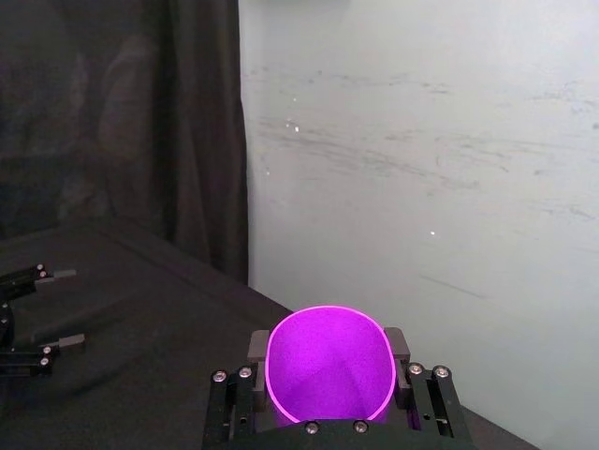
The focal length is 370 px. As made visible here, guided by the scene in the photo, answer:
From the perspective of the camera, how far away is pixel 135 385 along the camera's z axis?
1.238 ft

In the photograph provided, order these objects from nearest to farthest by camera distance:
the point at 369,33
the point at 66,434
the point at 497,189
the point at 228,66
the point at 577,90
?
the point at 66,434 → the point at 577,90 → the point at 497,189 → the point at 369,33 → the point at 228,66

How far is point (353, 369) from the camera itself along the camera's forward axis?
0.188 m

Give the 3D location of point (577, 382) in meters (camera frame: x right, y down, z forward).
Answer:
(0.420, 0.233, 0.560)

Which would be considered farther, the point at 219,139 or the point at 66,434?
the point at 219,139

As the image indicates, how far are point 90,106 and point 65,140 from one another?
0.260 feet

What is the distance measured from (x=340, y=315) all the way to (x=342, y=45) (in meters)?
0.599

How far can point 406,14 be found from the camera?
568 millimetres

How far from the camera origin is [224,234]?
2.888ft

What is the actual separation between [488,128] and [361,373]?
485mm

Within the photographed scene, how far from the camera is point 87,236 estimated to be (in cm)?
68.4

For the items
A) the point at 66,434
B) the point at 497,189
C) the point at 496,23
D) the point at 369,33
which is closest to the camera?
the point at 66,434

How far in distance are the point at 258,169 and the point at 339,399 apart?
72.8 centimetres

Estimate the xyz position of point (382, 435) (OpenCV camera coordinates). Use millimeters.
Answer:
(25, 64, 114)

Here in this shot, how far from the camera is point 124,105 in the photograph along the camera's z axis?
0.717 m

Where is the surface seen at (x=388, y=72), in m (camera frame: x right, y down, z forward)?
(0.143, -0.263, 0.611)

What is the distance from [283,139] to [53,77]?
434 mm

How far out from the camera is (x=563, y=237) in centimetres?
51.8

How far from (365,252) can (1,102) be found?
27.16 inches

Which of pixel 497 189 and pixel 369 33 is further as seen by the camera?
pixel 369 33

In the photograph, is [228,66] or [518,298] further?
[228,66]

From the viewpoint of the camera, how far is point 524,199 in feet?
1.760

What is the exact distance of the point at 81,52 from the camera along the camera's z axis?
66.1 cm
